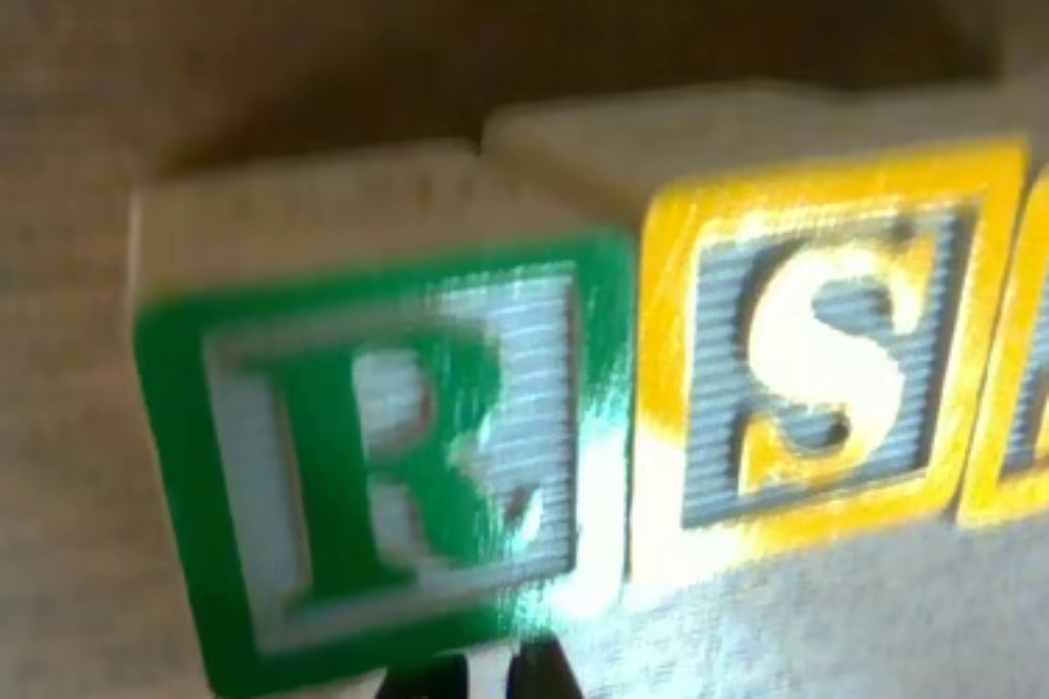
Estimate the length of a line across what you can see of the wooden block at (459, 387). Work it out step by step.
True size ≈ 3.0 cm
Edges: (158, 451), (629, 352)
Size in the image = √((629 − 158)² + (451 − 352)²) = 481 px
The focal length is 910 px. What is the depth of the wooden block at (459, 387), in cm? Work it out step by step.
Distance from the camera = focal length × true size / size in the image = 910 × 3.0 / 481 = 5.7 cm
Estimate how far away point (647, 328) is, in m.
0.06
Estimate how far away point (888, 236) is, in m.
0.06
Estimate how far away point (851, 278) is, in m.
0.06
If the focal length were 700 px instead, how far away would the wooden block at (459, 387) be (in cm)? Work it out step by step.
Distance from the camera = focal length × true size / size in the image = 700 × 3.0 / 481 = 4.4 cm
